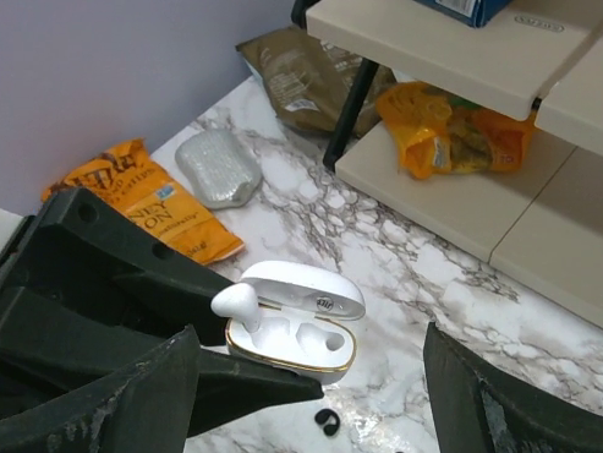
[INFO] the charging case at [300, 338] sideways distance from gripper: 0.6 cm left
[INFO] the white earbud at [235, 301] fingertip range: 4.9 cm
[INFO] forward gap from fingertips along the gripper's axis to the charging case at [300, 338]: 2.7 cm
